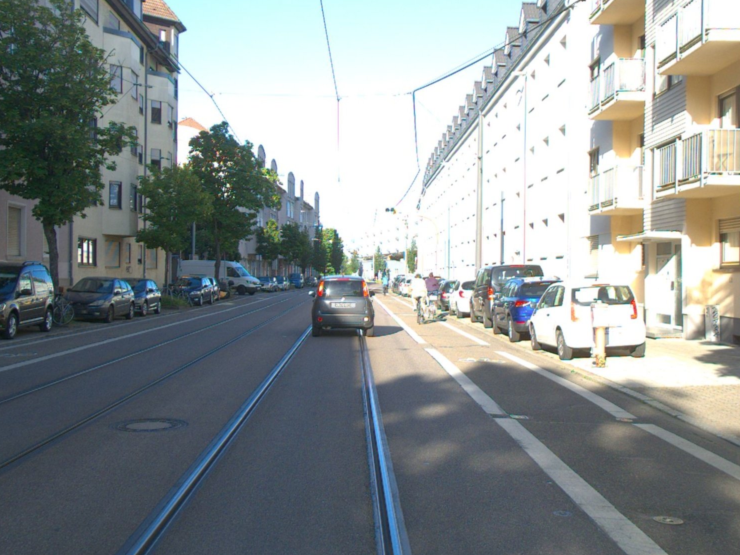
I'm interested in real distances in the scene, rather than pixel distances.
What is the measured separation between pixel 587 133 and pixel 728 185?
10.5 metres

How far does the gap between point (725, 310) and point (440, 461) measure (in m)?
14.1

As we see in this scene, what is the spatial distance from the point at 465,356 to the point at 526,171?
21.9m

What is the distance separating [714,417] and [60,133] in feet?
62.2

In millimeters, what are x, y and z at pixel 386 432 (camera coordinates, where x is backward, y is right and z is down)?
(-7809, 164, 1428)

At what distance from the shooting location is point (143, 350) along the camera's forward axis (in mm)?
16737

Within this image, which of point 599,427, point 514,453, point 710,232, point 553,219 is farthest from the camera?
point 553,219

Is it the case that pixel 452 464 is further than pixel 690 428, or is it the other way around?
pixel 690 428

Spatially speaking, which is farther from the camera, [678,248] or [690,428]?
[678,248]

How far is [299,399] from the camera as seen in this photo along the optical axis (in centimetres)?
994

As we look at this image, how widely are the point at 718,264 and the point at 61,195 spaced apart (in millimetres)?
18237

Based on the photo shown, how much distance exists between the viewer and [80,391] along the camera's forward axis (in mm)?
10586

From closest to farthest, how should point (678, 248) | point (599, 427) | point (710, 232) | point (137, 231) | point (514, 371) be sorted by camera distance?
point (599, 427) < point (514, 371) < point (710, 232) < point (678, 248) < point (137, 231)

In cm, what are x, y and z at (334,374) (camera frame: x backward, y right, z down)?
(-1253, -55, 143)

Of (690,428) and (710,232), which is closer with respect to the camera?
(690,428)

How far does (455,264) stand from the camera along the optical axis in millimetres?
60974

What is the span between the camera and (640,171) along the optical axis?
71.9ft

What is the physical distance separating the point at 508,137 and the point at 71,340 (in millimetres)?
26305

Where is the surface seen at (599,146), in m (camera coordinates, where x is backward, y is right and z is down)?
(-25.89, 7.35, -3.99)

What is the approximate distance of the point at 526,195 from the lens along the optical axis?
119 feet

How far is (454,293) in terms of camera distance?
106 feet

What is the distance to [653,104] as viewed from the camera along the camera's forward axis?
21.3 meters

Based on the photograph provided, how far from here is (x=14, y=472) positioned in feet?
20.6
